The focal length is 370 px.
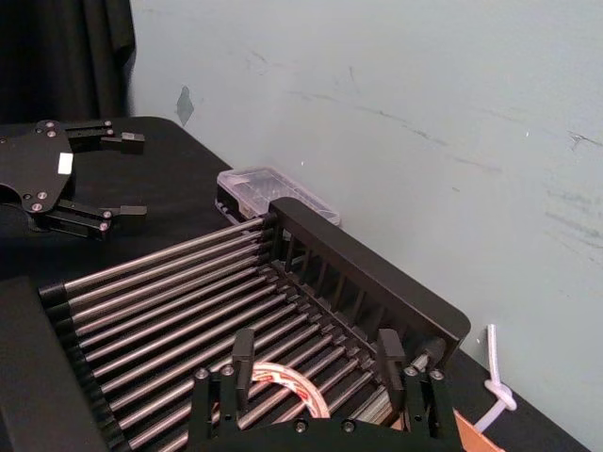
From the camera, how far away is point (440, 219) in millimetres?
364

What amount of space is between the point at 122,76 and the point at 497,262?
0.954 m

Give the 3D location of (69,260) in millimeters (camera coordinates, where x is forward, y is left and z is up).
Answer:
(382, 244, -30)

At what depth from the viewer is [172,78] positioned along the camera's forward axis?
73.9cm

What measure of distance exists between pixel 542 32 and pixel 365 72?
6.57 inches

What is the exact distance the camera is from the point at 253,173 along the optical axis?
51.0 centimetres

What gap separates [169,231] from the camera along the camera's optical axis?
0.453 meters

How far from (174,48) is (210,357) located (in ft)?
2.047

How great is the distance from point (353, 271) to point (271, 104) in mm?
310

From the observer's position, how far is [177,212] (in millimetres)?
489

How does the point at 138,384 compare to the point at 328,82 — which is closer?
the point at 138,384

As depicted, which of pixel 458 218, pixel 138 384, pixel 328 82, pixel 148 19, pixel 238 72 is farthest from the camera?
pixel 148 19

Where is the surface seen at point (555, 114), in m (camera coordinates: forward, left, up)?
(0.271, -0.185, 0.087)

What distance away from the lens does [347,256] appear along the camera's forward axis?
1.051 ft

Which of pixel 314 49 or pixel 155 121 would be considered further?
pixel 155 121

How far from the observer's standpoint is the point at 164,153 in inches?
25.05

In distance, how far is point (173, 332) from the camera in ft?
1.036

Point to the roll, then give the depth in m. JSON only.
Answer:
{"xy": [284, 376], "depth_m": 0.286}
